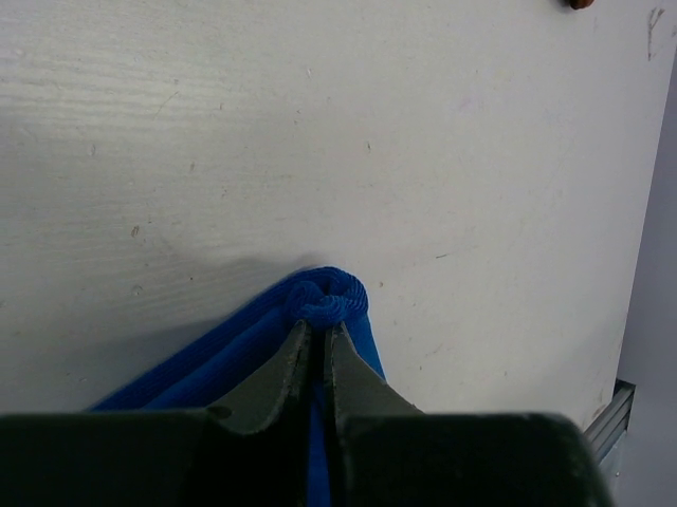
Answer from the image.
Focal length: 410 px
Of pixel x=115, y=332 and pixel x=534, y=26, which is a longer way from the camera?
pixel x=534, y=26

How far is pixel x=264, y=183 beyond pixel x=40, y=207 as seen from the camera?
about 4.2 centimeters

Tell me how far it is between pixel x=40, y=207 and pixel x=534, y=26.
about 27.6 centimeters

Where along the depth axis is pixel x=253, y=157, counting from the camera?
about 14.7 centimeters

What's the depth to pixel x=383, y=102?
about 18.2 centimeters

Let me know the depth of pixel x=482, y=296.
about 27.1 centimeters

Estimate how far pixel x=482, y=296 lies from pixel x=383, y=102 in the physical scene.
about 14.8 centimeters

